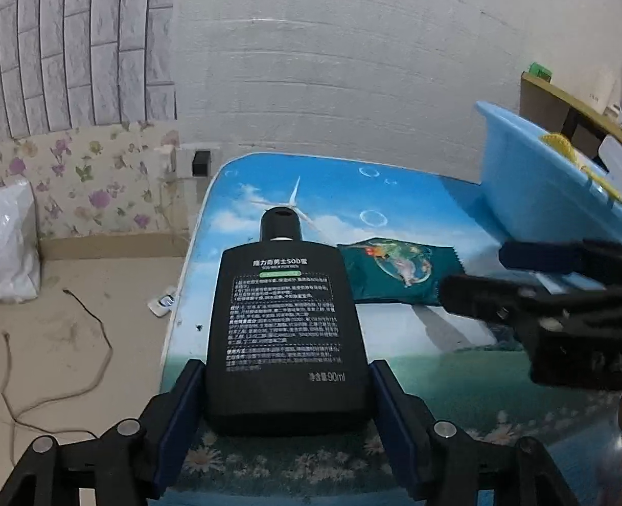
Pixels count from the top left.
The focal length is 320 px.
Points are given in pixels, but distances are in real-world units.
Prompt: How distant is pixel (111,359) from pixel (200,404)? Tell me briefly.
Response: Around 0.724 m.

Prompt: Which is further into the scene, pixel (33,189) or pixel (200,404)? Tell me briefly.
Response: Pixel (33,189).

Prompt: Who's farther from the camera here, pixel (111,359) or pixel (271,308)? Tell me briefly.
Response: Probably pixel (111,359).

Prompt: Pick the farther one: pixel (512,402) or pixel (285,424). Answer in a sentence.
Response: Pixel (512,402) is further.

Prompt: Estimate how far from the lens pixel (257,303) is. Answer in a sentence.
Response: It's about 0.123 m away.

